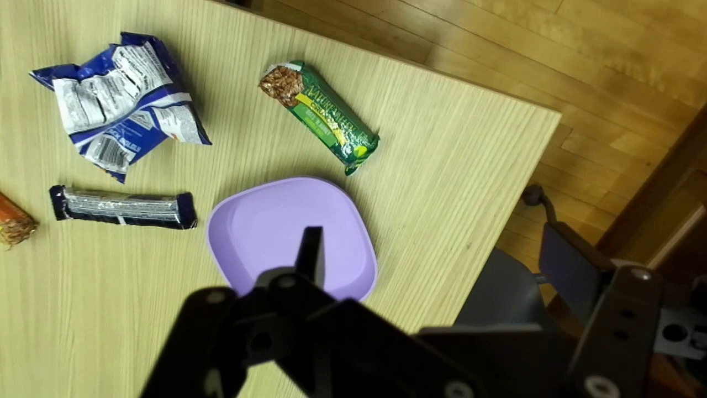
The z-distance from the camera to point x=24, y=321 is 58.1 cm.
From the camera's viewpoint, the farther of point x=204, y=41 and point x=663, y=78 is point x=663, y=78.
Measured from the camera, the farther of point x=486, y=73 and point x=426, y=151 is point x=486, y=73.
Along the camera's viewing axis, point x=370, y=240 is 45.1 cm out.
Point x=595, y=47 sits 104.2 cm from the camera.
